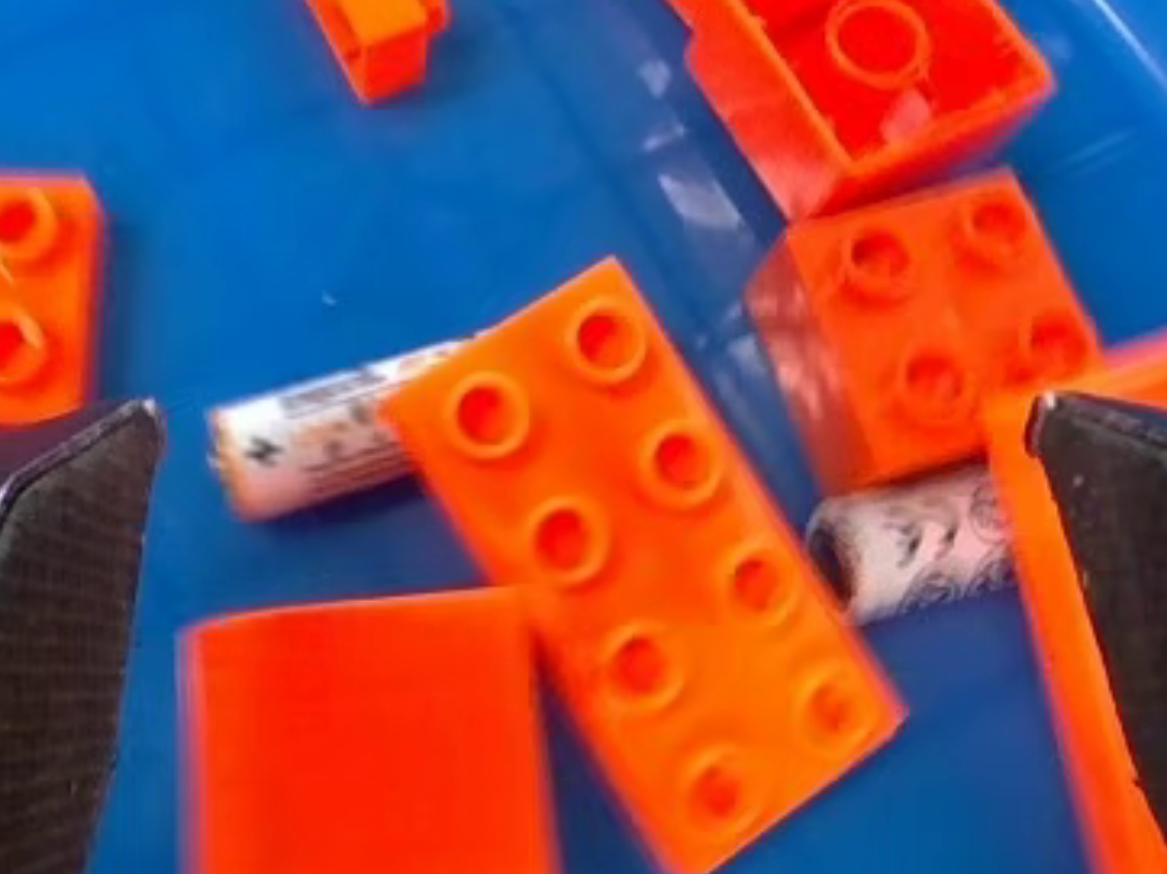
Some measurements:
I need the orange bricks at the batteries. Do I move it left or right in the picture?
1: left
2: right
1: left
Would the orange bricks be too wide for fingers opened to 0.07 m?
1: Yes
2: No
2: No
